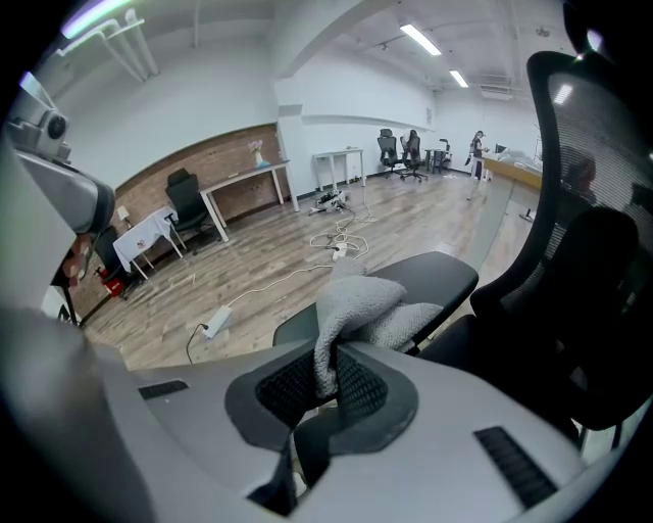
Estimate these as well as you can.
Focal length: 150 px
**I wonder if point (314, 241) is further away from the camera than point (366, 315). Yes or no?**
yes

**Camera-to-grey cloth at (363, 307) range?**
0.11m

**How far does point (468, 224) lie from the point of view of this shot?**
1.38m

**What distance separates the grey cloth at (363, 307) from point (241, 209)?**
2.91m

**Depth ordering question: point (420, 169) in front of point (389, 154) relative to the camera? Yes or no?**
no

**What depth would a depth sensor at the camera report for point (241, 209)?**
2.38m

**What's the camera depth reading for point (436, 153)?**
3.44m

